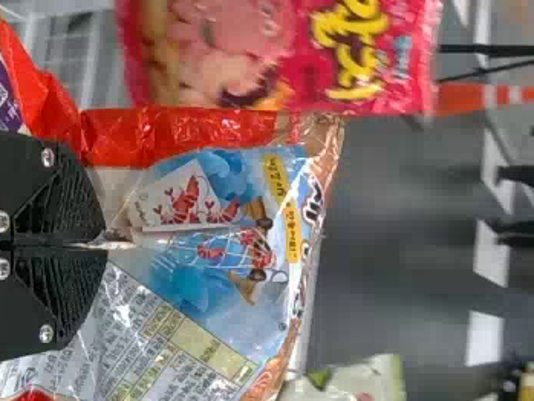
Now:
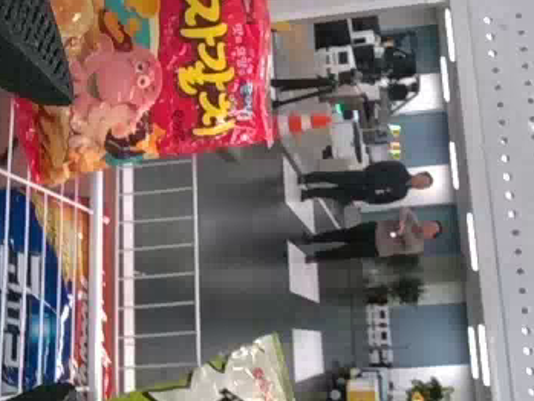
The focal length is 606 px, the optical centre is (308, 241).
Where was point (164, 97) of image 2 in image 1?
[294, 48]
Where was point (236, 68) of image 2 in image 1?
[390, 16]
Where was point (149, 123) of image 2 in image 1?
[273, 79]
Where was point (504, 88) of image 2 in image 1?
out of view
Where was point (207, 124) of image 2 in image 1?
[345, 85]
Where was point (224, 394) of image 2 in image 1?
out of view
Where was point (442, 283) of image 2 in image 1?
out of view
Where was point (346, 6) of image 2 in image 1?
out of view
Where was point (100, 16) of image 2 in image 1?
out of view
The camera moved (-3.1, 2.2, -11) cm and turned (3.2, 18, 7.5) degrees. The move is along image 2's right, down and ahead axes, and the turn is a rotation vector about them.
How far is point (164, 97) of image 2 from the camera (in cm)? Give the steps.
Same point in image 1: (294, 48)
Lens distortion: small
Without the rotation = (294, 48) rotated by (-3.2, -18, -7.5) degrees = (73, 90)
Disparity in x = 73 - 164 = -91 px
Pixels from centre = 73 - 308 = -235 px
Depth = (focal length * move right - pixels from centre * move ahead) / disparity = (606 * (-3.1) - (-235) * (-11)) / (-91) = (-1878.6 - 2585) / (-91) = -4463.6 / (-91) = 49.1 cm
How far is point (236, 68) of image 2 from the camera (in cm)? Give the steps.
Same point in image 1: (390, 16)
Lens distortion: small
Without the rotation = (390, 16) rotated by (-3.2, -18, -7.5) degrees = (171, 55)
Disparity in x = 171 - 236 = -65 px
Pixels from centre = 171 - 308 = -137 px
Depth = (focal length * move right - pixels from centre * move ahead) / disparity = (606 * (-3.1) - (-137) * (-11)) / (-65) = (-1878.6 - 1507) / (-65) = -3385.6 / (-65) = 52.1 cm
